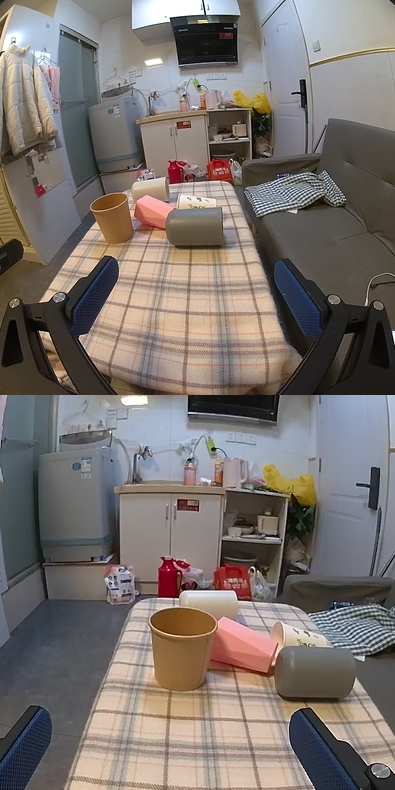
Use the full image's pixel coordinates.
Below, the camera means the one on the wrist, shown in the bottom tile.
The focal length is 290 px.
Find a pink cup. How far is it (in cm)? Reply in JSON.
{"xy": [242, 645], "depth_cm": 40.2}
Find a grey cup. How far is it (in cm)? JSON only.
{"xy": [315, 672], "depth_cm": 33.0}
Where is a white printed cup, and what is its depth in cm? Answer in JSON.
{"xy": [298, 634], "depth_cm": 40.0}
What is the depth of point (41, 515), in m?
1.76
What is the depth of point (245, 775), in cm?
25.6
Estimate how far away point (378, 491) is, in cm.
115.3
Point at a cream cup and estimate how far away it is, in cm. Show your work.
Position in the image: (208, 603)
Edges: (179, 603), (238, 606)
Size in pixels = sqrt((238 - 179)^2 + (606 - 603)^2) = 59 px
Physical size ≈ 10.5 cm
Depth = focal length * physical size / size in pixels = 290 * 10.5 / 59 = 51.6 cm
